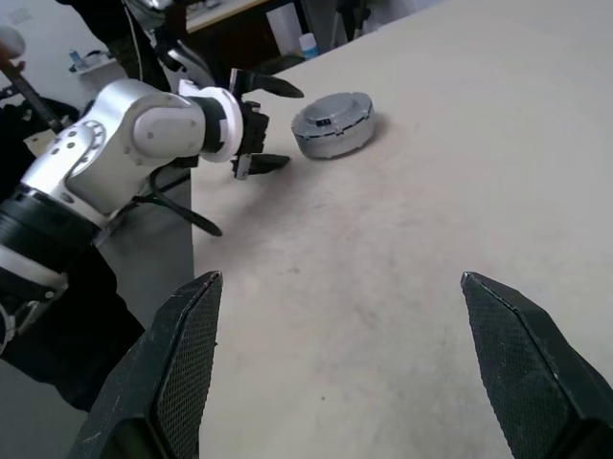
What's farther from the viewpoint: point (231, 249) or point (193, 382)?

point (231, 249)

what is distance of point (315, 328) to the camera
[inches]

10.5 inches

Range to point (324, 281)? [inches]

11.7 inches

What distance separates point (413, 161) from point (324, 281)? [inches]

6.7 inches

